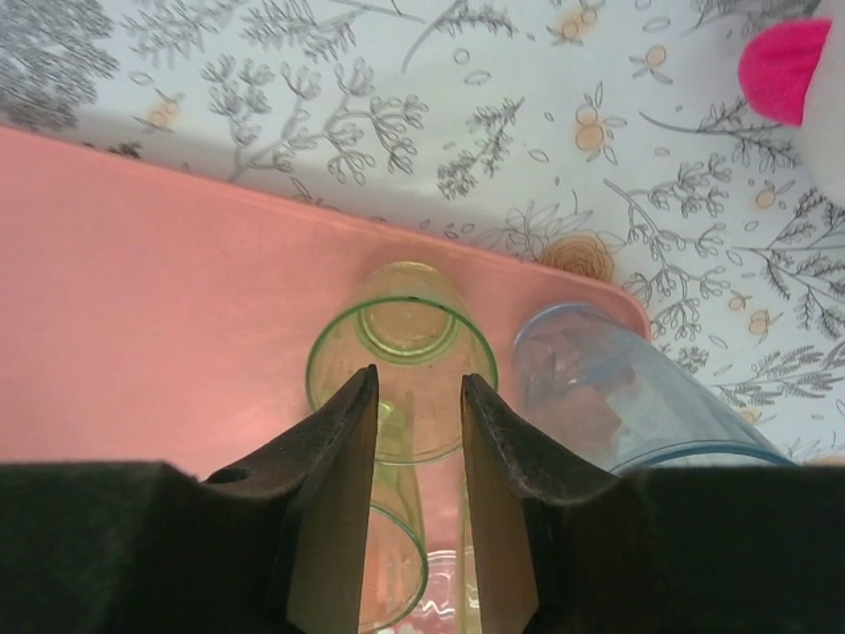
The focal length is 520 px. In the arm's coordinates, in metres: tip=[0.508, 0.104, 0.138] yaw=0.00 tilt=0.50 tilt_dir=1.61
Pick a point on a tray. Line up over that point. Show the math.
Tray: at (159, 292)
Where the gripper would land: (426, 272)
Gap right in the picture ≈ -0.137 m
Gap up in the picture ≈ -0.015 m
Picture right, in the arm's axes = (cos(yaw), sin(yaw)) = (cos(0.00), sin(0.00)) = (1.000, 0.000)
Picture up, in the arm's axes = (-sin(yaw), cos(yaw)) = (0.000, 1.000)
Move = gap right × picture right + gap up × picture up = -0.137 × (1.000, 0.000) + (-0.015) × (0.000, 1.000) = (-0.137, -0.015) m
Goal = tip + move = (0.508, 0.104) + (-0.137, -0.015) = (0.371, 0.089) m
Distance to move = √((-0.137)² + (-0.015)²) = 0.138 m
Lined up to begin with (within 0.02 m)? 0.138 ≥ 0.02, so no
